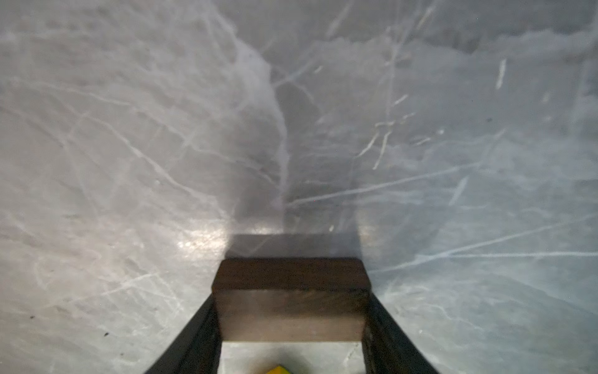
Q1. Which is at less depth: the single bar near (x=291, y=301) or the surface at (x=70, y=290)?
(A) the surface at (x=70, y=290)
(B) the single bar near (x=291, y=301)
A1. (B) the single bar near (x=291, y=301)

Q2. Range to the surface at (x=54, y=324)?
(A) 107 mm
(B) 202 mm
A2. (A) 107 mm

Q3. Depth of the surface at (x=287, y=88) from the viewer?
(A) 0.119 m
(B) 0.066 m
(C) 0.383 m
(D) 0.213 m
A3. (B) 0.066 m

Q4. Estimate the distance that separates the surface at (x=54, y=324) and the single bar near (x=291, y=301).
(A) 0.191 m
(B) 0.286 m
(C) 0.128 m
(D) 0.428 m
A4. (C) 0.128 m

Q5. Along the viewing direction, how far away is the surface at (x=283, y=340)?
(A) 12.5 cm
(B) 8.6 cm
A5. (B) 8.6 cm

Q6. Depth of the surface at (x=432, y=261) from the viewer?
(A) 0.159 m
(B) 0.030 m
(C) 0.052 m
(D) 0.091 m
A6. (D) 0.091 m

